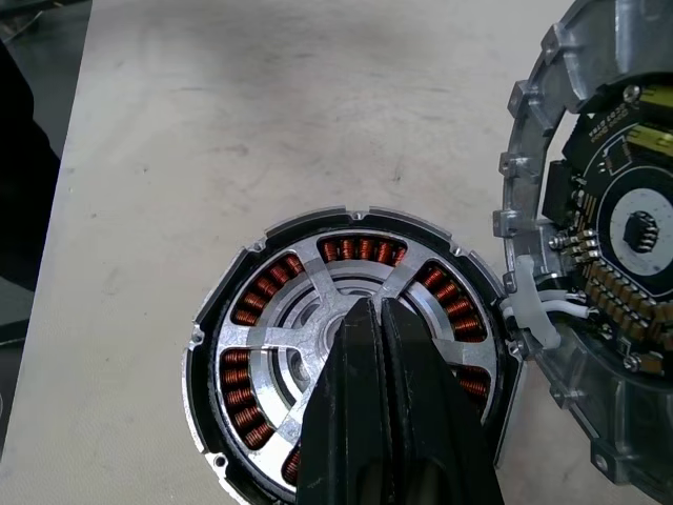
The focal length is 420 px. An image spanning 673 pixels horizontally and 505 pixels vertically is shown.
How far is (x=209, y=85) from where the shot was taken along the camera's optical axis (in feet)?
0.684

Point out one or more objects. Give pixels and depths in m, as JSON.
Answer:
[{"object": "spoked rotor", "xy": [308, 339], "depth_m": 0.101}]

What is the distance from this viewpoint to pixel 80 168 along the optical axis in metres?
0.182

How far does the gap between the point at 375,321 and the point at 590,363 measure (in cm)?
4.5

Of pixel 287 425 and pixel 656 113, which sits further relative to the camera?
pixel 287 425

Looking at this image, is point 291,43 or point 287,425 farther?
point 291,43

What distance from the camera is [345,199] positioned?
16.2 centimetres

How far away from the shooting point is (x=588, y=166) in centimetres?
8.7

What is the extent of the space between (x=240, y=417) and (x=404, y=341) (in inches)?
1.67

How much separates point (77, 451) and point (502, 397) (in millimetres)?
115

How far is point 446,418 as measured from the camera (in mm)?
65

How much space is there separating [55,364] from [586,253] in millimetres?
153

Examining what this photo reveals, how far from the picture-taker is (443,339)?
0.333 feet

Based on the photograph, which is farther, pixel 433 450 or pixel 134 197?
pixel 134 197

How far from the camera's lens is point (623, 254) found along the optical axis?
80 millimetres

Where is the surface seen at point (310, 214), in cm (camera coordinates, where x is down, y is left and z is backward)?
(-1.1, 0.5, -11.6)

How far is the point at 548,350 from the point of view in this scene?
0.321 ft

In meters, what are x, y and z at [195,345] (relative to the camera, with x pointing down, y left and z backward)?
(0.022, 0.032, -0.100)
